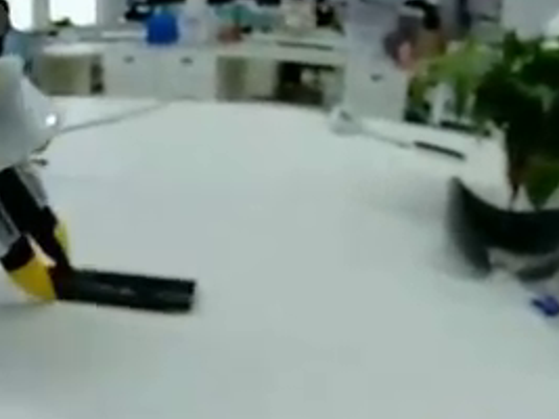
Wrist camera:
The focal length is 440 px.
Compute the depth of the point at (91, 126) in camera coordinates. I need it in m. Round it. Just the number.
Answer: 0.88
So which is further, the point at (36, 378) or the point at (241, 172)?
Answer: point at (241, 172)
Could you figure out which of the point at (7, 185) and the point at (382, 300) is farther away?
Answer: point at (382, 300)
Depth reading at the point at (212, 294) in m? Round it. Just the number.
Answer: 0.39
